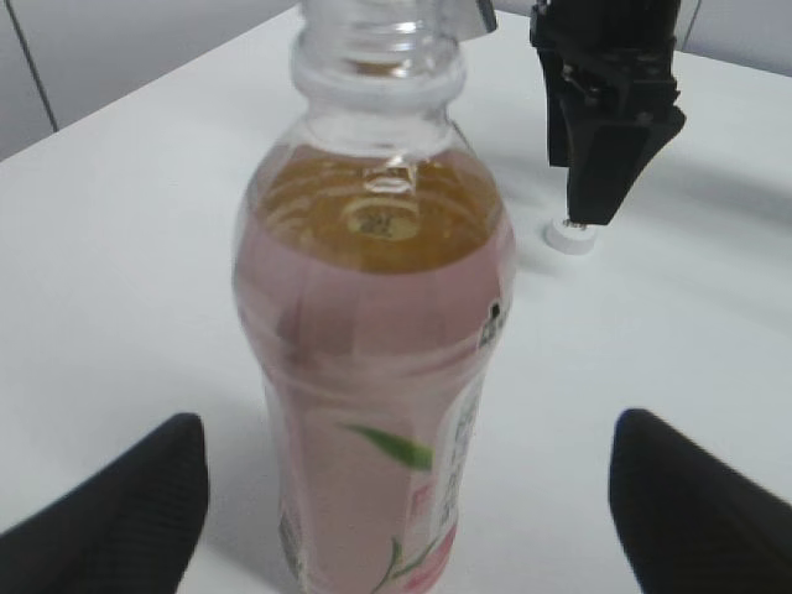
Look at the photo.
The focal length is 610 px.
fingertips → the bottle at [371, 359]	0.021 m
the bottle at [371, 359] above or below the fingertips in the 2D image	above
